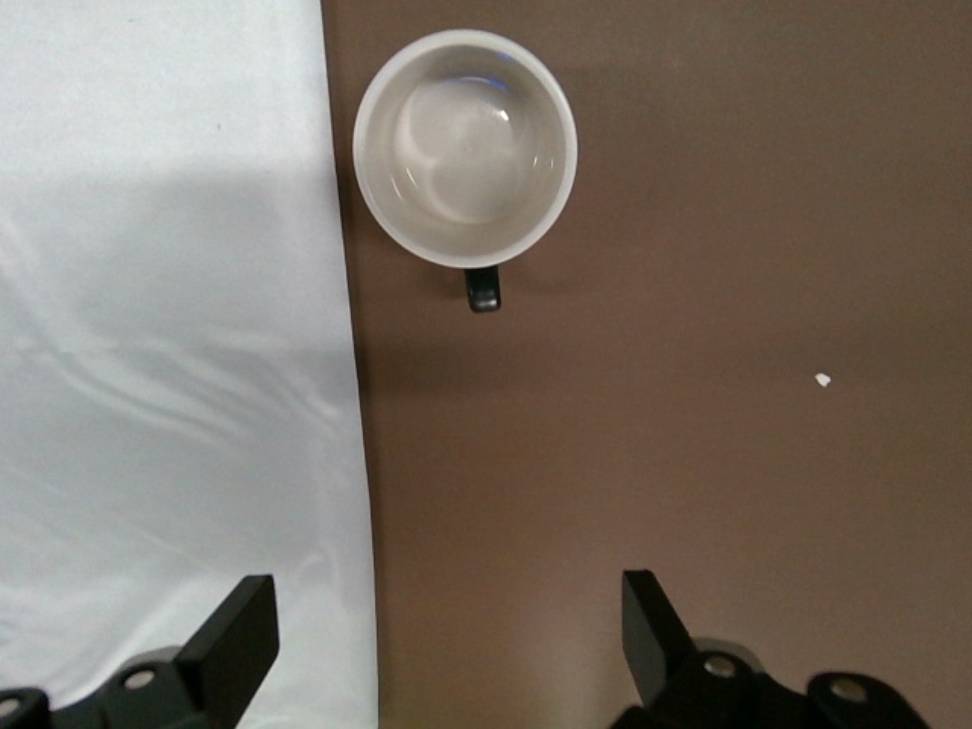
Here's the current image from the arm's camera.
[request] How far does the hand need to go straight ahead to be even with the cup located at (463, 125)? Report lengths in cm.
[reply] approx. 18.0 centimeters
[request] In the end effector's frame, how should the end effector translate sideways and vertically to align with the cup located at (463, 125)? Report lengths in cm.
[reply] left 0.1 centimeters, up 17.3 centimeters
